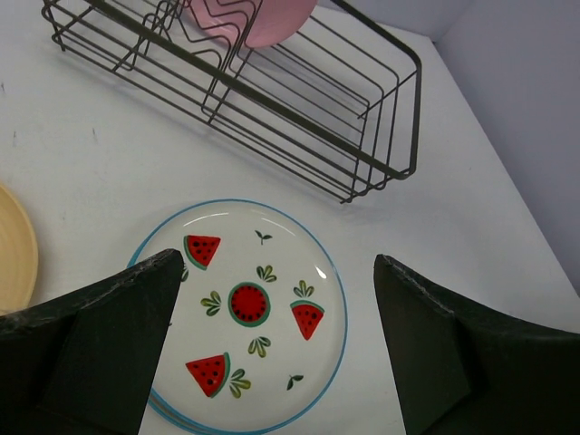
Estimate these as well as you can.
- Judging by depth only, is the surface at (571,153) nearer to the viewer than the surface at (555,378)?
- No
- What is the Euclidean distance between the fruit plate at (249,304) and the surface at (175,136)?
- 19.9cm
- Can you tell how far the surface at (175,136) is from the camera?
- Looks like 38.9cm.
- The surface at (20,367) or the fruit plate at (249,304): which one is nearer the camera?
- The surface at (20,367) is closer to the camera.
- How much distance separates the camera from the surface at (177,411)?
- Somewhere near 26.1cm.
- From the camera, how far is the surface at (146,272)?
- Around 11.7cm.
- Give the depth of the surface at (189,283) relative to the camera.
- 31.9cm or so.
